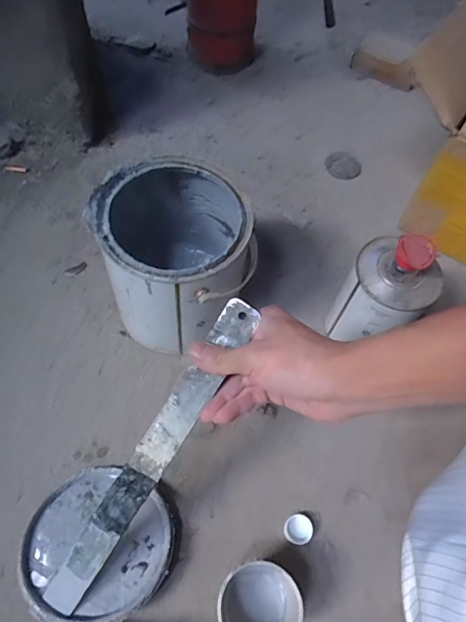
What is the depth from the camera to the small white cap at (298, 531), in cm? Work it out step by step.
Edges: (298, 512), (298, 546)
Real span across the line of sight ≈ 3.8 cm
Span in the image = 546 - 512 = 34 px
Focal length ≈ 460 px
Depth = focal length · real span / span in the image = 460 · 3.8 / 34 = 51.4 cm
